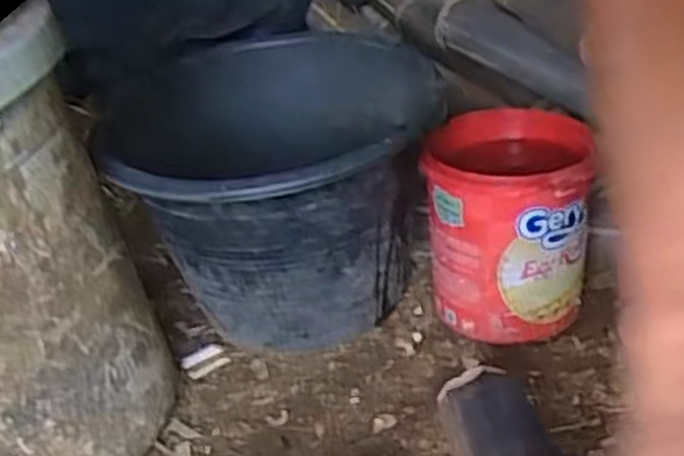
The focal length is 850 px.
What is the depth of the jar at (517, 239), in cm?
73.0
